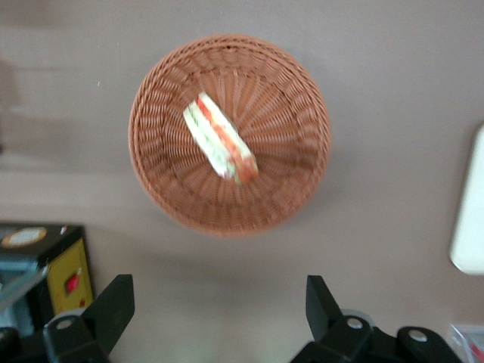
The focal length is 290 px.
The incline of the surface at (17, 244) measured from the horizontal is 90 degrees.
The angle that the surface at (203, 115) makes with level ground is 50 degrees.
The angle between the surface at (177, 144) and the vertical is 80 degrees.
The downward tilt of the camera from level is 73 degrees.
